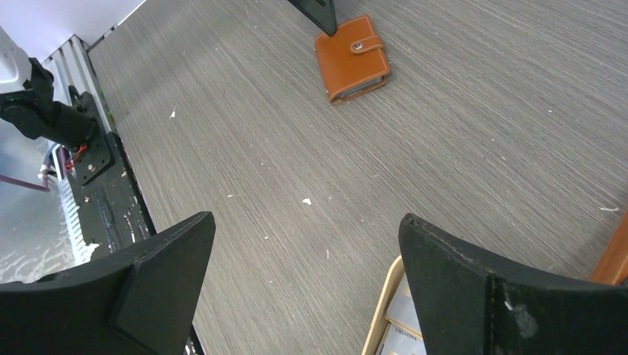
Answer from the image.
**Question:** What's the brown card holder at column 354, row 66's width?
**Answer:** 7.9 cm.

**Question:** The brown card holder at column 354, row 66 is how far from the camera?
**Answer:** 38.1 cm.

